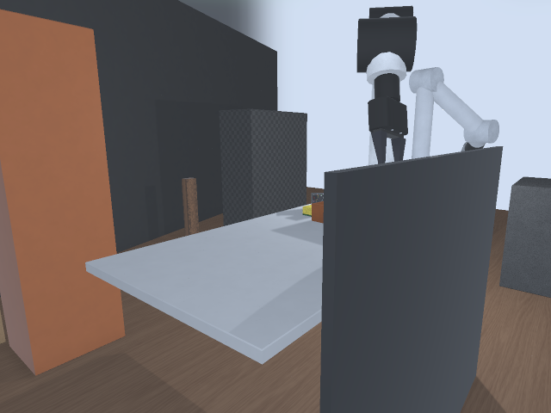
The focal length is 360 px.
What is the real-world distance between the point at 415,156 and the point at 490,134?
0.256 meters

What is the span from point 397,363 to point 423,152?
2.607 feet

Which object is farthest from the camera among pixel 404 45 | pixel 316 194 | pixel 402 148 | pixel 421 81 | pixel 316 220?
pixel 316 194

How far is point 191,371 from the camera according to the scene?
1736 millimetres

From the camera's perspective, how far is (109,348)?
1949mm

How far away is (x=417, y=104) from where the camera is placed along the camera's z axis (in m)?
1.252

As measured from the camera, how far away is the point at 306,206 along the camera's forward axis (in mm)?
1625

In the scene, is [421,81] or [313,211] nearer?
[421,81]

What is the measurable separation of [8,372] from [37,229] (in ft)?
2.351

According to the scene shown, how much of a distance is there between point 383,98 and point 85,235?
1.648 m

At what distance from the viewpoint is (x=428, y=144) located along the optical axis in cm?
125.9

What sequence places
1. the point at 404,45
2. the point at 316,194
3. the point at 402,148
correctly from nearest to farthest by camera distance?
1. the point at 404,45
2. the point at 402,148
3. the point at 316,194

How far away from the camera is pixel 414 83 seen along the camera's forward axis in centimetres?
124.0

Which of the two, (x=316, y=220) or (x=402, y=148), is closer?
(x=402, y=148)

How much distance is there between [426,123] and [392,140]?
1.950 ft

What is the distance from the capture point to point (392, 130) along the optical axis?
2.296 feet

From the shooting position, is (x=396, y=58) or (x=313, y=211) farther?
(x=313, y=211)

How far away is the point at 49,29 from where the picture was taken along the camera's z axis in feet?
5.275

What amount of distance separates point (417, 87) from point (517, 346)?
5.015 feet

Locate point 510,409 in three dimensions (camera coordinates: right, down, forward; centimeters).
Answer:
(96.5, 83.7, 140.7)

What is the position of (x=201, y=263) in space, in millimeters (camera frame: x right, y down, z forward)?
(-209, 164, 1050)

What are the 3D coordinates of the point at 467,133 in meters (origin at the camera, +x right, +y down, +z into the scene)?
(0.690, -0.262, 1.244)

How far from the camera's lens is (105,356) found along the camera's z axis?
187.6 cm
